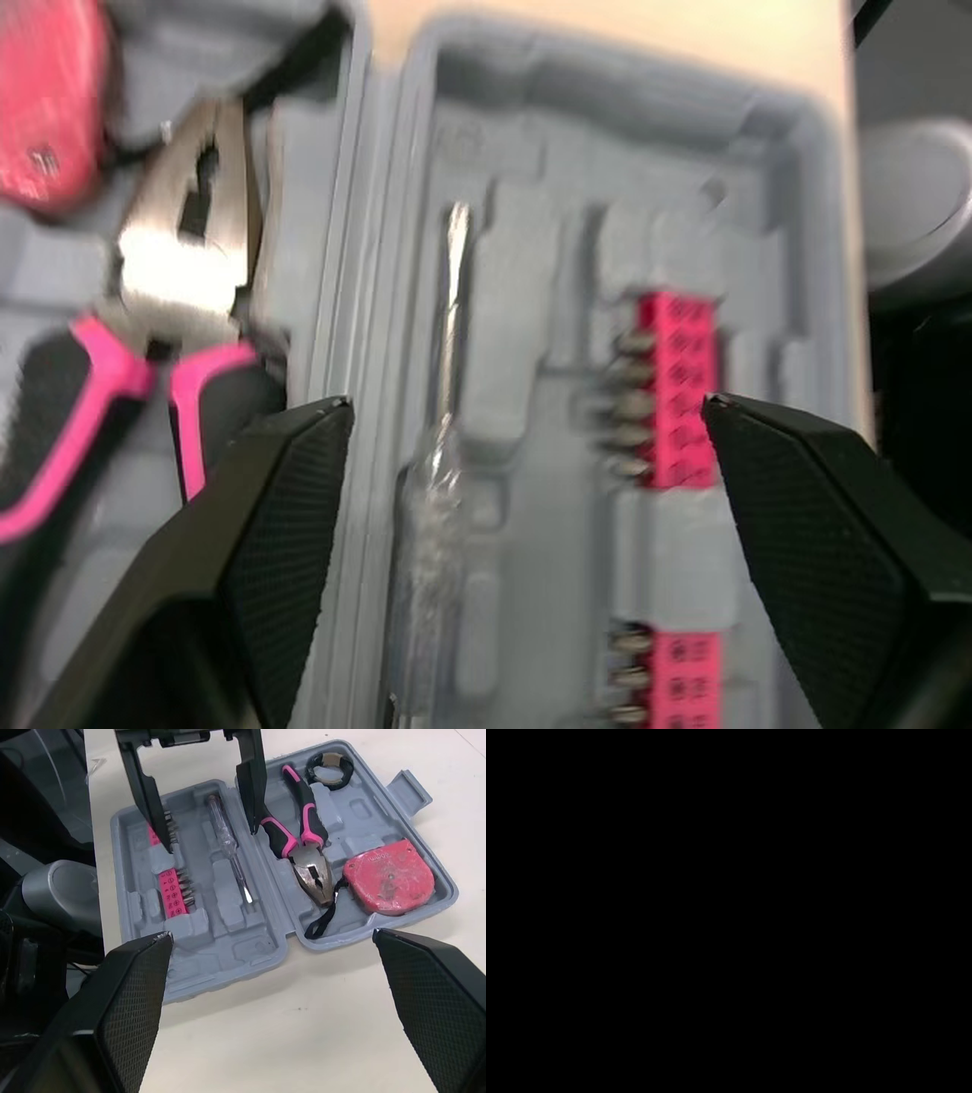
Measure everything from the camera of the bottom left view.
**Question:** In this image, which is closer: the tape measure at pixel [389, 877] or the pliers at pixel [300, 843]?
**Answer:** The tape measure.

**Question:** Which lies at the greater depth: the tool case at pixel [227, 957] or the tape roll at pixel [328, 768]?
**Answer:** The tape roll.

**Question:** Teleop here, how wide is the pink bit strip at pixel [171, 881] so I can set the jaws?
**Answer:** 1.7 cm.

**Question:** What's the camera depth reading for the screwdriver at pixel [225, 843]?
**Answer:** 26.1 cm.

